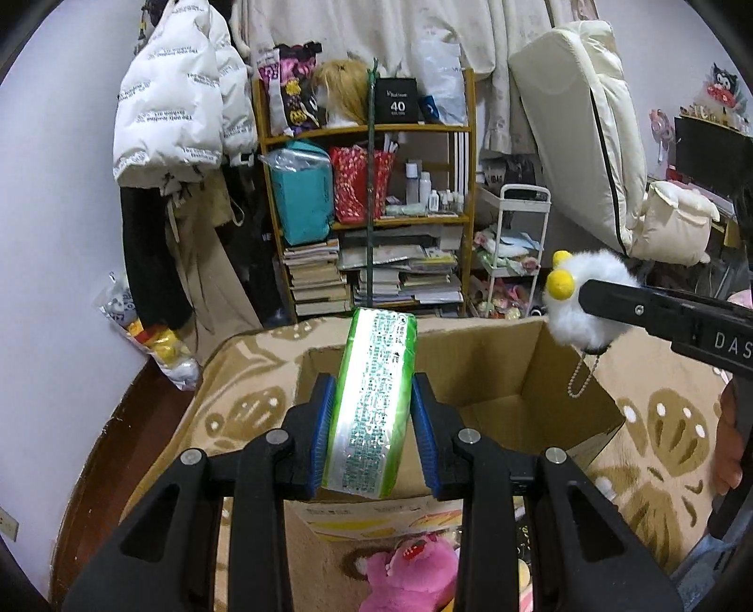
which farther the cluttered shelf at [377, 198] or the open cardboard box: the cluttered shelf
the green tissue pack width (real): 2.8 centimetres
camera range to the green tissue pack: 9.9 centimetres
